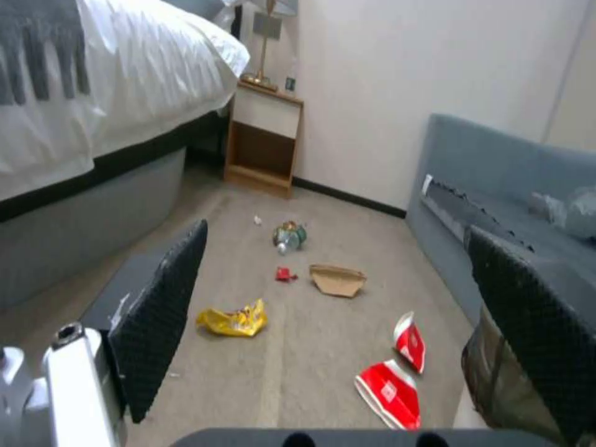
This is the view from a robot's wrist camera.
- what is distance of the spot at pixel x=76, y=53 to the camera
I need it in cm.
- 55.1 centimeters
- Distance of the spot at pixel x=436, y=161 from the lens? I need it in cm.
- 182.8 centimeters
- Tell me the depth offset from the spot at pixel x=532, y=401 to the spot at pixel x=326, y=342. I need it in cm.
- 36.2 centimeters
